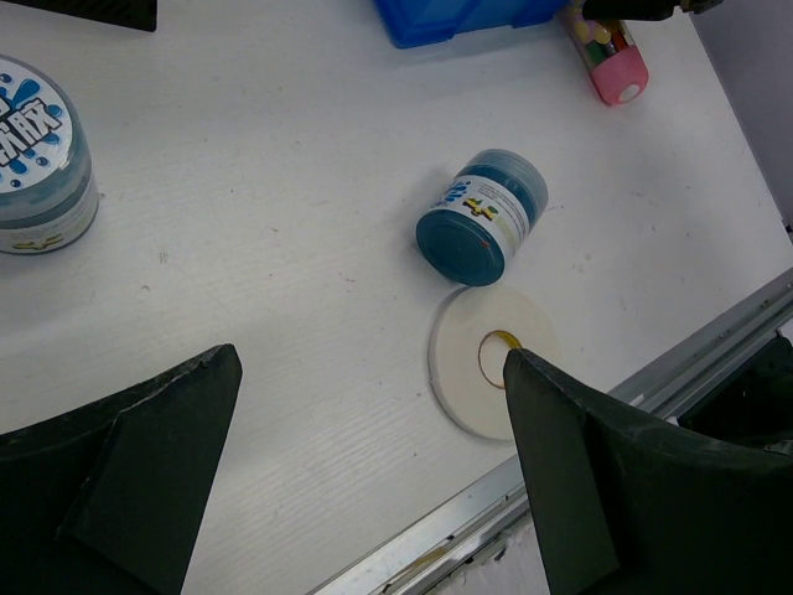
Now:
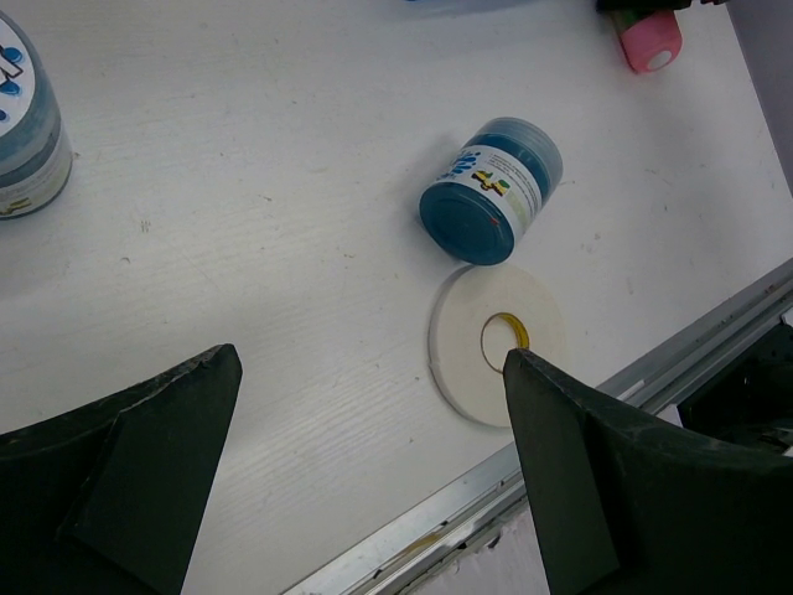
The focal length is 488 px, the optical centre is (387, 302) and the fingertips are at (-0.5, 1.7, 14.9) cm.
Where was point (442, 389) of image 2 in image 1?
[444, 404]
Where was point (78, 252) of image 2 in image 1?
[103, 282]
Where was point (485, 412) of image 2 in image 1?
[485, 425]
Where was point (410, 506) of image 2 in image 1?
[416, 519]
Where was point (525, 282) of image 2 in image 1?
[519, 301]
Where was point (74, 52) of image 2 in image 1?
[103, 106]
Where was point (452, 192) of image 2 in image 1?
[445, 219]
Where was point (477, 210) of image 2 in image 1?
[469, 234]
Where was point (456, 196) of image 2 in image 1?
[449, 222]
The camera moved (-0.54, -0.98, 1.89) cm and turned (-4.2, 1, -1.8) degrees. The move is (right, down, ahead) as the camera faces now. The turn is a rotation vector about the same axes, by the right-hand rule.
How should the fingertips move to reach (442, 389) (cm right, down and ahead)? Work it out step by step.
In image 1: (444, 404)
Lens distortion: small
Corrected for the turn = (444, 404) rotated by (4.2, -1, 1.8) degrees = (432, 369)
Shift in y = 369 - 389 = -20 px
Pixels from centre = 369 - 302 = 67 px
Depth = (focal length × move down - pixels from centre × move ahead) / shift = (488 × (-0.98) - 67 × 1.89) / (-20) = (-478.24 - 126.63) / (-20) = -604.87 / (-20) = 30.2 cm
Right of the camera = (x - centre x) × depth / focal length = (442 - 387) × 30.2 / 488 = 3.4 cm
Down from the camera = (y - centre y) × depth / focal length = (389 - 302) × 30.2 / 488 = 5.4 cm
Offset = (right, down, depth) - fingertips = (3.4, 5.4, 30.2) - (-0.5, 1.7, 14.9) = (3.9, 3.7, 15.3) cm
Would closing now pinch that exact spot? no
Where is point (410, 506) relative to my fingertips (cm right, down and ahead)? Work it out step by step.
In image 1: (416, 519)
Lens distortion: small
Corrected for the turn = (416, 519) rotated by (4.2, -1, 1.8) degrees = (401, 478)
Shift in y = 478 - 506 = -28 px
Pixels from centre = 478 - 302 = 176 px
Depth = (focal length × move down - pixels from centre × move ahead) / shift = (488 × (-0.98) - 176 × 1.89) / (-28) = (-478.24 - 332.64) / (-28) = -810.88 / (-28) = 29.0 cm
Right of the camera = (x - centre x) × depth / focal length = (410 - 387) × 29.0 / 488 = 1.4 cm
Down from the camera = (y - centre y) × depth / focal length = (506 - 302) × 29.0 / 488 = 12.1 cm
Offset = (right, down, depth) - fingertips = (1.4, 12.1, 29.0) - (-0.5, 1.7, 14.9) = (1.9, 10.4, 14.1) cm
Would closing now pinch that exact spot? no
